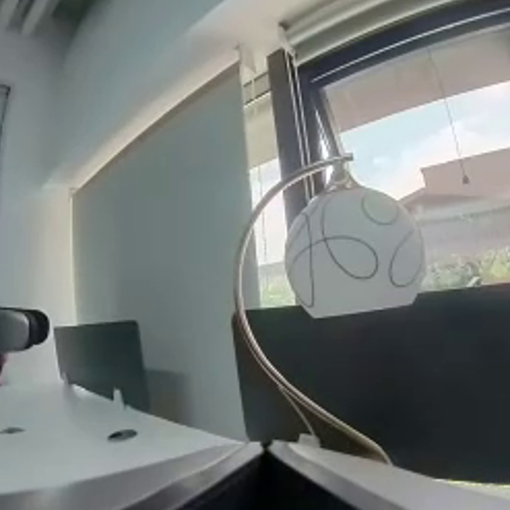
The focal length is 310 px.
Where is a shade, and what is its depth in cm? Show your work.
Position in the image: (349, 255)
Edges: (285, 253), (421, 236)
Apparent span = √((421 − 285)² + (253 − 236)²) = 137 px
Physical span ≈ 11.3 cm
Distance = focal length × physical span / apparent span = 310 × 11.3 / 137 = 25.6 cm
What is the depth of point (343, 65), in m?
0.728
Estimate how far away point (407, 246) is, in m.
0.234
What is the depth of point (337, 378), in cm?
40.5
